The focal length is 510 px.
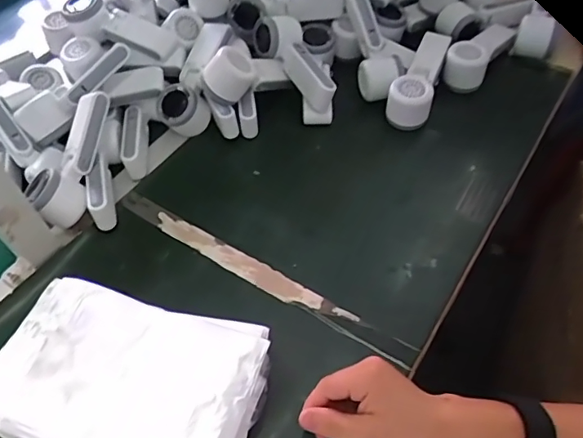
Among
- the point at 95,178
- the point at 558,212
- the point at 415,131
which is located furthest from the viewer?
the point at 558,212

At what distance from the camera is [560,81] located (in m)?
0.754

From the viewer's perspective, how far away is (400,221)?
2.295 ft

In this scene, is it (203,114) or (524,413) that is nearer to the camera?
(524,413)

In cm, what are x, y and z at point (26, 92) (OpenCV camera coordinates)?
(-34.5, -16.4, 67.0)

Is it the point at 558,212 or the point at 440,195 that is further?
the point at 558,212

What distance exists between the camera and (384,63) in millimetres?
706

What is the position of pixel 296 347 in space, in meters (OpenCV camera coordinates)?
(0.005, 0.133, 0.531)

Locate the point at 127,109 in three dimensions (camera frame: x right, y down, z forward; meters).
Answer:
(-0.223, -0.148, 0.700)

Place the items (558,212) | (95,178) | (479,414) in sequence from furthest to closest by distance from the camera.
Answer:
(558,212)
(95,178)
(479,414)

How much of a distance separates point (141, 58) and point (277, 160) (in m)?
0.226

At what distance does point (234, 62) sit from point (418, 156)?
26.9 centimetres

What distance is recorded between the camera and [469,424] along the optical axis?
433mm

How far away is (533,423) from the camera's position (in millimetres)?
432

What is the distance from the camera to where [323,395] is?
44.1 centimetres

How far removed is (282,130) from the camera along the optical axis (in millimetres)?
707

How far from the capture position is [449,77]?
2.356 ft

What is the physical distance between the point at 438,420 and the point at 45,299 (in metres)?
0.381

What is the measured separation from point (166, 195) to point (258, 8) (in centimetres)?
29.6

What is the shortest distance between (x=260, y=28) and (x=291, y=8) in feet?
0.211

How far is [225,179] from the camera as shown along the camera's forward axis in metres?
0.717

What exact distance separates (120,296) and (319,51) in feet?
1.485

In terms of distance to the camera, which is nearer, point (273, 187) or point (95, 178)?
point (95, 178)
